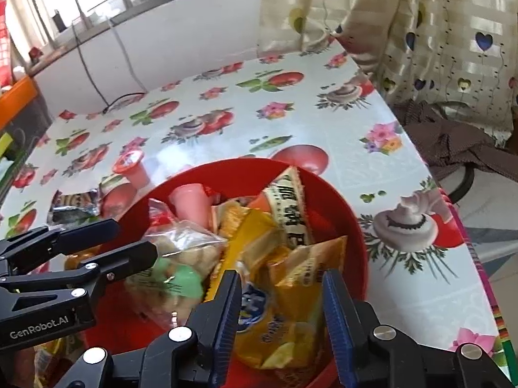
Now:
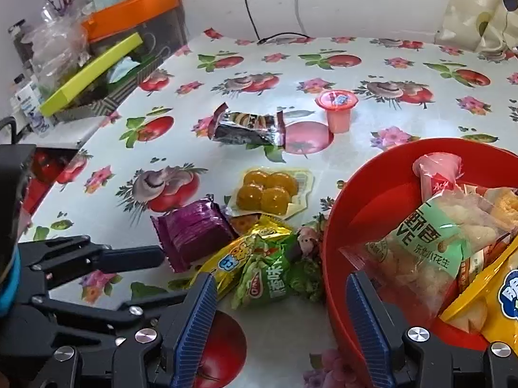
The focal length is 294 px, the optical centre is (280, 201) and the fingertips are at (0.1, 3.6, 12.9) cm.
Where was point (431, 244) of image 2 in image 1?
[157, 277]
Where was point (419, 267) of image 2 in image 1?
[159, 297]
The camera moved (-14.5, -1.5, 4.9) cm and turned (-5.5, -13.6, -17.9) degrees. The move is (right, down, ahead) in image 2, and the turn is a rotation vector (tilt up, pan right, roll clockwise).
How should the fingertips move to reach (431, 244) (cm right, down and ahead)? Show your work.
In image 1: (157, 277)
Lens distortion: too large to triangulate
Estimated depth ≈ 16.1 cm
Right of the camera ≈ 9.2 cm
Down from the camera ≈ 2.6 cm
Offset = (right, down, depth) - fingertips = (9.2, 2.6, 16.1) - (0.1, 3.6, 12.9) = (9.1, -1.0, 3.2) cm
If I closed now, would that point be between the fingertips? no
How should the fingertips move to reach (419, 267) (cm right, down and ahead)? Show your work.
In image 1: (159, 297)
Lens distortion: too large to triangulate
Estimated depth ≈ 16.9 cm
Right of the camera ≈ 8.9 cm
Down from the camera ≈ 4.2 cm
Offset = (right, down, depth) - fingertips = (8.9, 4.2, 16.9) - (0.1, 3.6, 12.9) = (8.8, 0.6, 4.0) cm
If I closed now, would that point be between the fingertips? no
